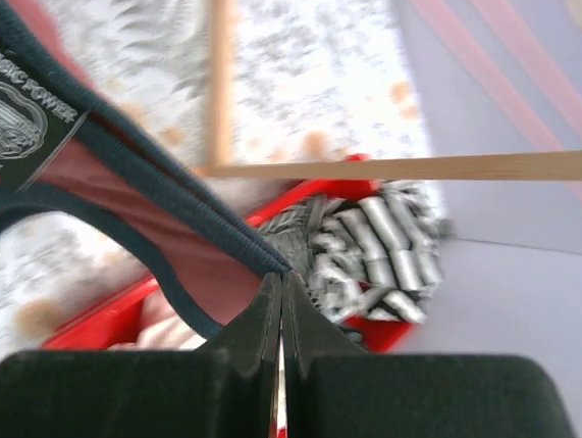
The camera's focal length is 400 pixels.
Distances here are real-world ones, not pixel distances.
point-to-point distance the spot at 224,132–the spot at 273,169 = 13 centimetres.
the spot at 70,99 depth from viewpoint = 15 centimetres.
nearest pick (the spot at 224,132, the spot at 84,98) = The spot at 84,98.
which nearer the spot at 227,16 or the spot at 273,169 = The spot at 273,169.
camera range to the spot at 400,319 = 61 centimetres.
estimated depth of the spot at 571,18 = 50 centimetres.
